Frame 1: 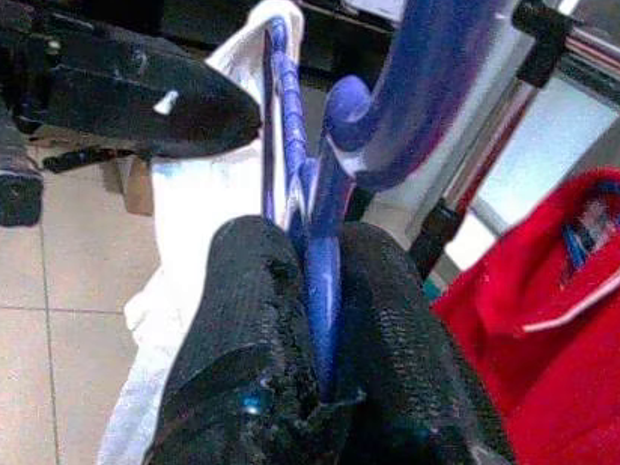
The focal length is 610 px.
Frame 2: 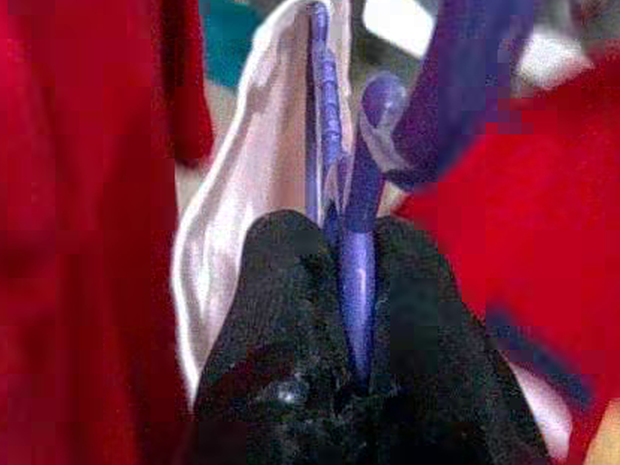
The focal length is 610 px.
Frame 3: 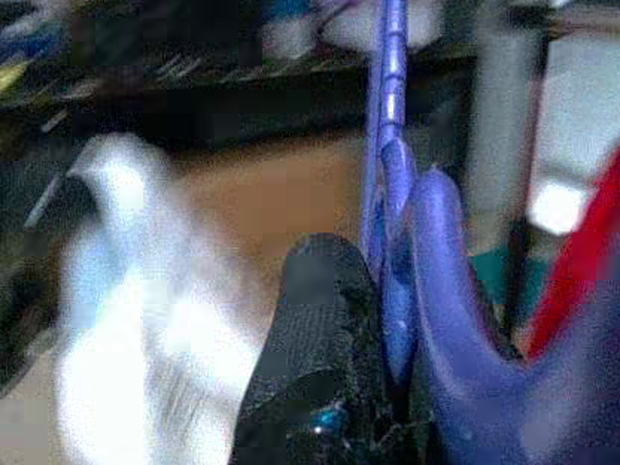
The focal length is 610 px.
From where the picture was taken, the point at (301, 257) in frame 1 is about 8 centimeters away.
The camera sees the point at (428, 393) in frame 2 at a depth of 6 centimeters.
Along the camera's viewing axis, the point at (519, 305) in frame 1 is 52 centimeters out.
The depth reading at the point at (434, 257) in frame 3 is 6 centimeters.
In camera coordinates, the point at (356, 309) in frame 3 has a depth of 7 centimeters.
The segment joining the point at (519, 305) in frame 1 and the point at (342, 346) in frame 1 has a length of 48 centimeters.
